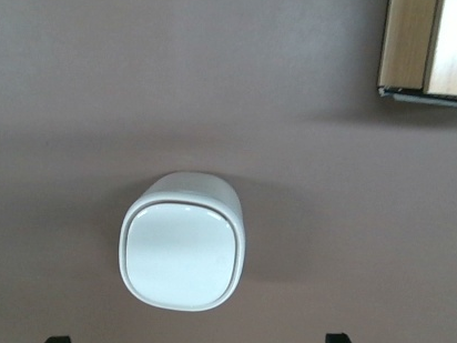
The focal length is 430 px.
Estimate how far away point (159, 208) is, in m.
0.44
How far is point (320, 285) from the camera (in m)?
0.60
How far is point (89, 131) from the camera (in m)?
0.56
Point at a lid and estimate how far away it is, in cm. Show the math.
Location: (182, 246)
Opposite edges: (125, 251), (235, 261)
Span in the image = √((235 - 125)² + (261 - 251)²) = 110 px
Physical span ≈ 11.8 cm
Depth = focal length · physical span / span in the image = 430 · 11.8 / 110 = 46.1 cm
